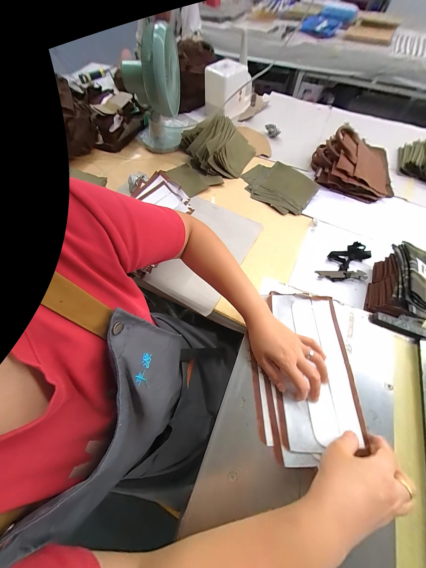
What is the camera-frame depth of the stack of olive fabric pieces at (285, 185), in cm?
66.7
